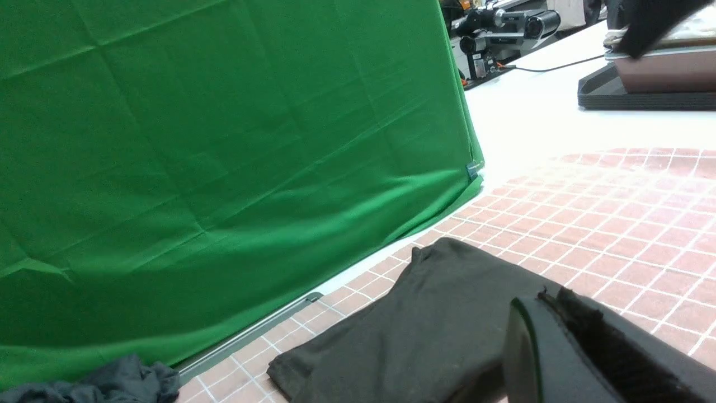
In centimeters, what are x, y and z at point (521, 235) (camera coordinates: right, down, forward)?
(24.2, 4.2, 75.9)

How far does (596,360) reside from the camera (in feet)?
0.314

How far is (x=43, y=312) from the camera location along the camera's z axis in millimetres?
586

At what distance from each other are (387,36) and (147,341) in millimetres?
558

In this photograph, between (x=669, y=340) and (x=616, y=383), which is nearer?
(x=616, y=383)

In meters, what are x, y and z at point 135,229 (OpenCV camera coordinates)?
(-0.278, 0.027, 0.627)

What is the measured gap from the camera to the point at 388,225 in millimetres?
848

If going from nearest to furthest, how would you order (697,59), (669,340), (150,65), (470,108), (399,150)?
(669,340)
(150,65)
(399,150)
(697,59)
(470,108)

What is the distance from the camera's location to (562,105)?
4.246ft

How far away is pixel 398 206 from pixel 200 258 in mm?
335

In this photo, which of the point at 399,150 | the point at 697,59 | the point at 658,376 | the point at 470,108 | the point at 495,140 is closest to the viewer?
the point at 658,376

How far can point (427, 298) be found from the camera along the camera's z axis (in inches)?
24.53

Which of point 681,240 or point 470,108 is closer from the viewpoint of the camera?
point 681,240

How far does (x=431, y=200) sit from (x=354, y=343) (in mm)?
373

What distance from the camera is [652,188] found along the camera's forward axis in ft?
2.559

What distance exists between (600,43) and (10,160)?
1853 mm

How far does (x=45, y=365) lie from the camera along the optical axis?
59.1 cm

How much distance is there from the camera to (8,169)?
21.57 inches

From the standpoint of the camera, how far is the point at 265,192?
2.352 feet

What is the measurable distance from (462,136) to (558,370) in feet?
2.823

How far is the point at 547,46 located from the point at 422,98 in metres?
1.407

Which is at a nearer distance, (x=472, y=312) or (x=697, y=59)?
(x=472, y=312)

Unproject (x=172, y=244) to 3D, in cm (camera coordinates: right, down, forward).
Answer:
(-24.2, 4.8, 65.5)
